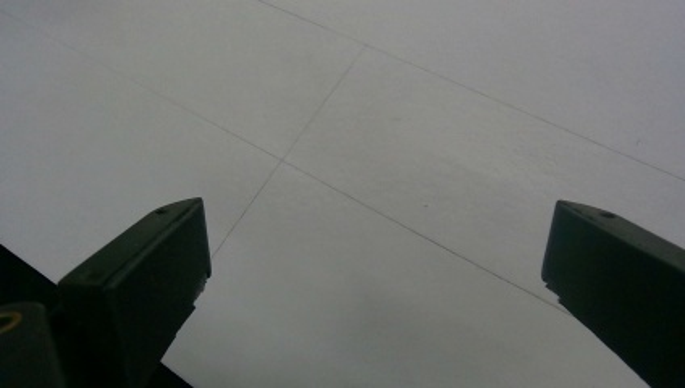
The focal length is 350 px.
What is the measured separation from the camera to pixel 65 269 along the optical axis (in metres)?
0.170

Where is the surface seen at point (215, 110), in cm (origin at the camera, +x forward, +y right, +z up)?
(20.3, -7.3, 4.8)

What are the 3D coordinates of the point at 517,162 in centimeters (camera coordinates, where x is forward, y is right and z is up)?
(18.7, 9.4, 1.7)

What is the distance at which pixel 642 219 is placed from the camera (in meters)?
0.174

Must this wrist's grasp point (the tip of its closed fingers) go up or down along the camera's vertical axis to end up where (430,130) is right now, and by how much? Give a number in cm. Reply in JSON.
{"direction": "up", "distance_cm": 4.2}

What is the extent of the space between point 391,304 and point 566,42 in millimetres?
194

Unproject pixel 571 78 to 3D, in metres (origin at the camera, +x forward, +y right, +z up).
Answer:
(0.207, 0.136, 0.068)

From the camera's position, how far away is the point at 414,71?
210mm

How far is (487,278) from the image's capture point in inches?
6.48

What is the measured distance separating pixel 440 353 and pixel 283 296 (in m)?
0.074

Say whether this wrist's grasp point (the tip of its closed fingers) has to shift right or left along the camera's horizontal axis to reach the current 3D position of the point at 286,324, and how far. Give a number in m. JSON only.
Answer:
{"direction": "left", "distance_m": 0.034}

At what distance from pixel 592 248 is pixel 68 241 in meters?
0.218

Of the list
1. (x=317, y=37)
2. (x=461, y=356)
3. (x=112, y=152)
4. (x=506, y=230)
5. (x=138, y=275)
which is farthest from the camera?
(x=317, y=37)

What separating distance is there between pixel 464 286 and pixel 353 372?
0.208ft

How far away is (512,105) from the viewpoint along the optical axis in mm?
200

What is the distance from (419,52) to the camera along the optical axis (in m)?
0.216

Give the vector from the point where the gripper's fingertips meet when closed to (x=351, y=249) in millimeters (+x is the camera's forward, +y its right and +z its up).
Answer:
(59, -4, -21)

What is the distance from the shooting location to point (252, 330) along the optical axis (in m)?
0.158

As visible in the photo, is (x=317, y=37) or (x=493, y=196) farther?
(x=317, y=37)

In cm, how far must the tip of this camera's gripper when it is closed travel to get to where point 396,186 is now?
7.4

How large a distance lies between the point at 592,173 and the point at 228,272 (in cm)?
19.3

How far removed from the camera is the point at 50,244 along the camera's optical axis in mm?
176

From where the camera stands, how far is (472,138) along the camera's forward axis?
19.3 centimetres

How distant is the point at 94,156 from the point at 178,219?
0.155m

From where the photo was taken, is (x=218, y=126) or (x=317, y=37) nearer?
(x=218, y=126)

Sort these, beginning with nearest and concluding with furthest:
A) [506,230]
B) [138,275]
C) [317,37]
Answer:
[138,275] → [506,230] → [317,37]

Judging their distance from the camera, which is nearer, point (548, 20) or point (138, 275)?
point (138, 275)
